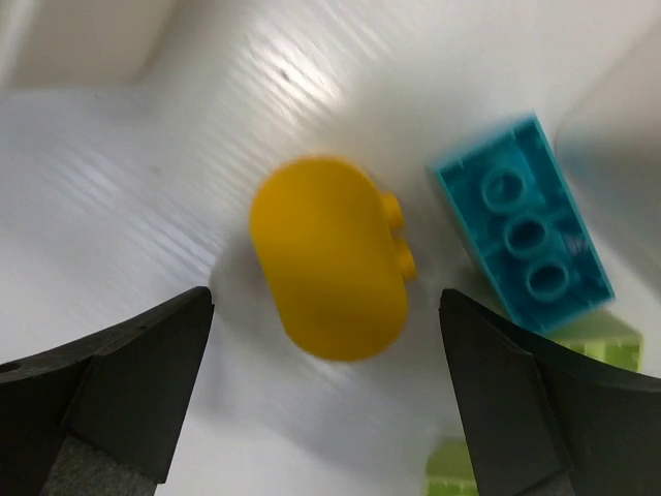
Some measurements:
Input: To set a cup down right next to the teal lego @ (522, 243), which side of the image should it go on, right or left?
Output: right
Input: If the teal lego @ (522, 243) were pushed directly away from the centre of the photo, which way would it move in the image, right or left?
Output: right
